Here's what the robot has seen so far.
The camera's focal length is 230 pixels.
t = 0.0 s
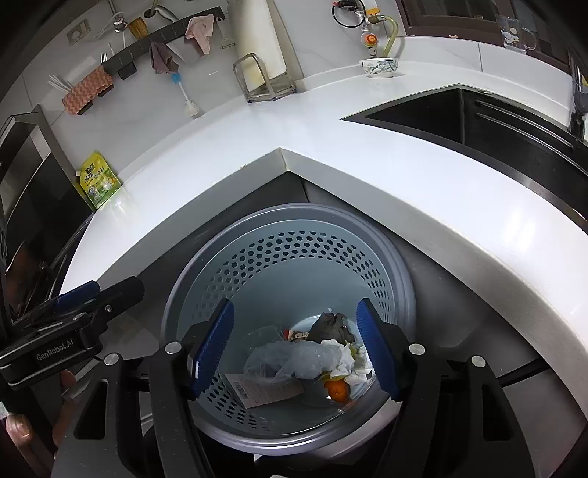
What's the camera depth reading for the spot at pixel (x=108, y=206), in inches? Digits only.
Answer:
18.5
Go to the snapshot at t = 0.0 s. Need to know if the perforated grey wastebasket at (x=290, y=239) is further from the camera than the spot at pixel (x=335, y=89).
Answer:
No.
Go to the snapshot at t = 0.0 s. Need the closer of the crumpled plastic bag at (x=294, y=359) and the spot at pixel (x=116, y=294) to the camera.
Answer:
spot at pixel (x=116, y=294)
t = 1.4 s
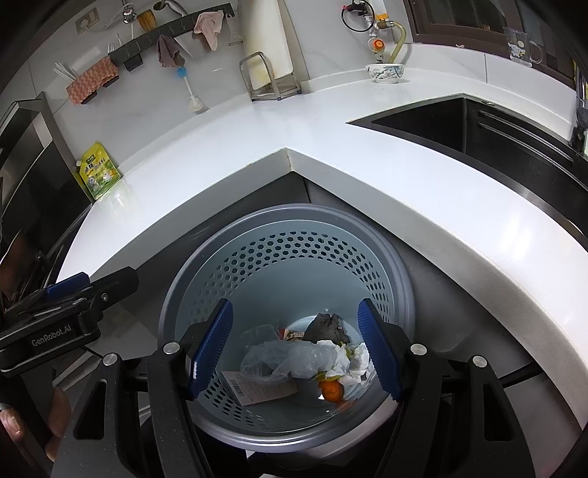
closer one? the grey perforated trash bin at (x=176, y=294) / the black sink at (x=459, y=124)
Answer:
grey perforated trash bin
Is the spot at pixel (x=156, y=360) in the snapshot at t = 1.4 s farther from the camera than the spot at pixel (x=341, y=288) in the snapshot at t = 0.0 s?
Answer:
No.
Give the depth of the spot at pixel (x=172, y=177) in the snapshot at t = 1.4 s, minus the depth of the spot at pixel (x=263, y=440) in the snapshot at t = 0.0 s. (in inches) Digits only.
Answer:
8.0
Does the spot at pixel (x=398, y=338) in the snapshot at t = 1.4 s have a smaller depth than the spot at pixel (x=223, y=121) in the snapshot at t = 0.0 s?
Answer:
Yes.
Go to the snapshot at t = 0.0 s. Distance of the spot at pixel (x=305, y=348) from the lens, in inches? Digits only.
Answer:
11.5
